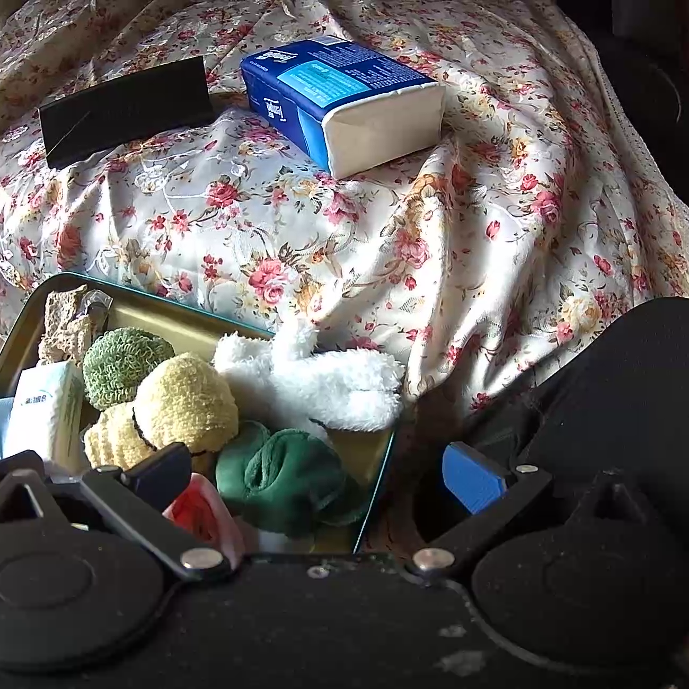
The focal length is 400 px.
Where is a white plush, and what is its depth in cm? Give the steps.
Location: (282, 386)
Endpoints: (217, 344), (396, 417)
Apparent span = √((396 − 217)² + (417 − 344)²) = 193 px
Real span ≈ 11.0 cm
Distance from the camera = focal length × real span ÷ apparent span = 400 × 11.0 ÷ 193 = 22.8 cm
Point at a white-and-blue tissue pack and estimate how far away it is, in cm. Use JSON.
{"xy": [355, 108], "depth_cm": 21.1}
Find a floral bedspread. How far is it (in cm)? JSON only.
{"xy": [479, 257], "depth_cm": 22.3}
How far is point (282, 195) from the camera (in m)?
0.248
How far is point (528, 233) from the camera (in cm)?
20.1
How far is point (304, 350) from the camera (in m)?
0.225
